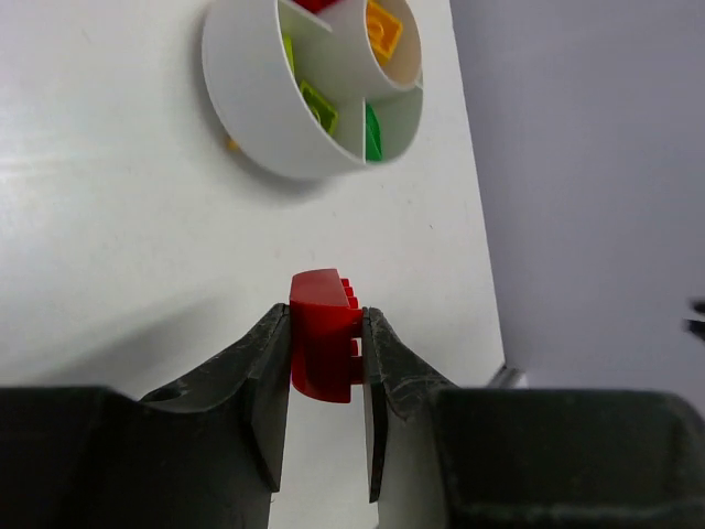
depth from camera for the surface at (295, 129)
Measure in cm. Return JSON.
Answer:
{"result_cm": 25}
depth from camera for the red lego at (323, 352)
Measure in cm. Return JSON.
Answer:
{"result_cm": 13}
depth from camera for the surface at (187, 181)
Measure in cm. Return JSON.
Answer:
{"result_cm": 28}
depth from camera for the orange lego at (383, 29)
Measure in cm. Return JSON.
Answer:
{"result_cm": 27}
